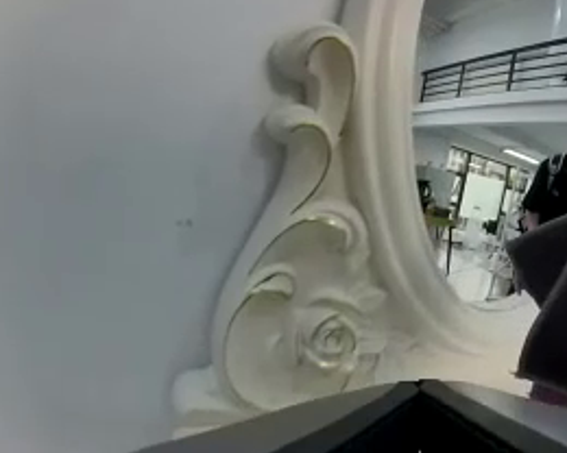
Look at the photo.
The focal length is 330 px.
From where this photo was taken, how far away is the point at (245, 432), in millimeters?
82 millimeters.
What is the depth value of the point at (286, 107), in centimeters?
23.9 centimeters.
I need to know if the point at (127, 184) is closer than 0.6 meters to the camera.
Yes.
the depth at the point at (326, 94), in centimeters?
23.0 centimeters.
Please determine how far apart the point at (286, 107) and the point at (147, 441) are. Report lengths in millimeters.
324 millimeters.
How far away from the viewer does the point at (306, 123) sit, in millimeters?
224 millimeters.
